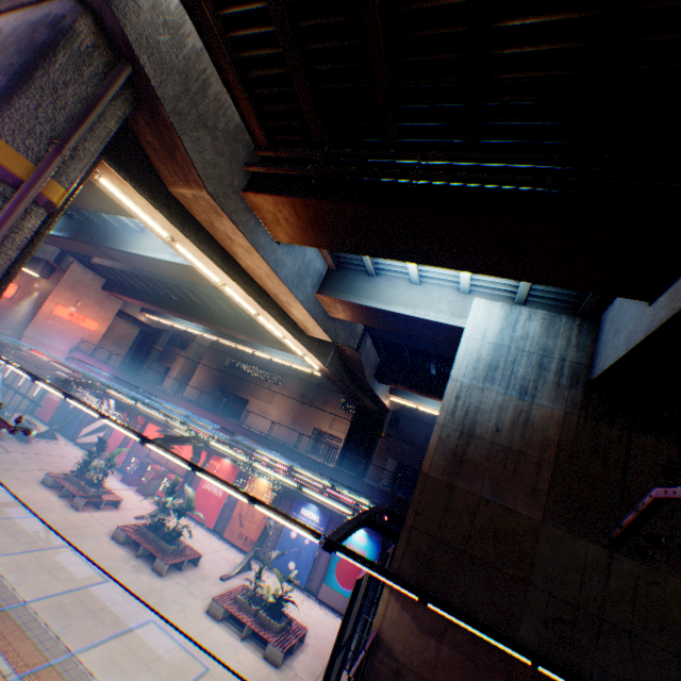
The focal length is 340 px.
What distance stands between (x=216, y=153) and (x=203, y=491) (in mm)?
23710

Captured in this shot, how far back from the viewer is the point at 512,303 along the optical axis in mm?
11273

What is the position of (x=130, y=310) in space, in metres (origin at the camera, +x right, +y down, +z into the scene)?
(-24.78, -3.58, 40.16)

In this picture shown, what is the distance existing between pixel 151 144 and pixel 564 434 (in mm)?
12720

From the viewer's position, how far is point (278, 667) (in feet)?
44.3

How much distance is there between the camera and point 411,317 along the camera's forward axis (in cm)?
1235

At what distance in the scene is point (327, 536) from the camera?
873 centimetres

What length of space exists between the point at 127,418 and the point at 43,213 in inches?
1115

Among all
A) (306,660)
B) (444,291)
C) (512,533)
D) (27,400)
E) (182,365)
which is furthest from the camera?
(182,365)

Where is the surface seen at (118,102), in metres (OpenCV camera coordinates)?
(-4.22, -4.53, 6.48)

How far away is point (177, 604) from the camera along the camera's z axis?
14695 mm

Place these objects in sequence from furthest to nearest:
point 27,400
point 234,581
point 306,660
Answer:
point 27,400
point 234,581
point 306,660

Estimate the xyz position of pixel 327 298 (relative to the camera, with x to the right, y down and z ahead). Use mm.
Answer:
(-539, -1702, 13789)

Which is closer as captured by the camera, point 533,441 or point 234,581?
point 533,441

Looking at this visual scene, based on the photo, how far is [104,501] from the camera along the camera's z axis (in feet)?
66.7

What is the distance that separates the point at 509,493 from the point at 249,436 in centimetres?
2002

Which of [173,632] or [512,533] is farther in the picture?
[173,632]

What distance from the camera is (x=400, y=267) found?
1260cm

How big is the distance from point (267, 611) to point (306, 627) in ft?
6.93

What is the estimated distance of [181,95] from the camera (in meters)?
6.98

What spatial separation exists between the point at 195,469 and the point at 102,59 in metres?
9.93

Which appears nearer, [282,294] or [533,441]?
[533,441]

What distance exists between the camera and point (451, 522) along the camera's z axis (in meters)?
9.41
